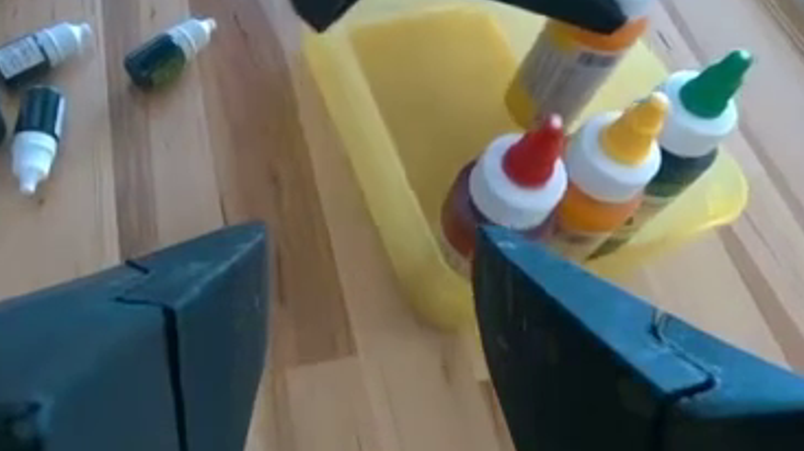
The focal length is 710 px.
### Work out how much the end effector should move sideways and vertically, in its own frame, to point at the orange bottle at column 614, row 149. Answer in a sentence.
To line the gripper up with the orange bottle at column 614, row 149 in its own frame, it should move 8.4 cm right and 2.9 cm down.

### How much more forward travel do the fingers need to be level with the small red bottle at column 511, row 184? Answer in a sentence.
Looking down the gripper's axis, the fingertips are behind the small red bottle at column 511, row 184 by 10.8 cm.

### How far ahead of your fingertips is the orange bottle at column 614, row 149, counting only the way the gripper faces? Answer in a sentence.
The approach depth from the fingertips to the orange bottle at column 614, row 149 is about 11.2 cm.

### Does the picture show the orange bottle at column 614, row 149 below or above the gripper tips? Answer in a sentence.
In the picture, the orange bottle at column 614, row 149 is above the gripper tips.

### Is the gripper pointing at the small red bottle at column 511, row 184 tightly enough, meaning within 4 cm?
Nope.

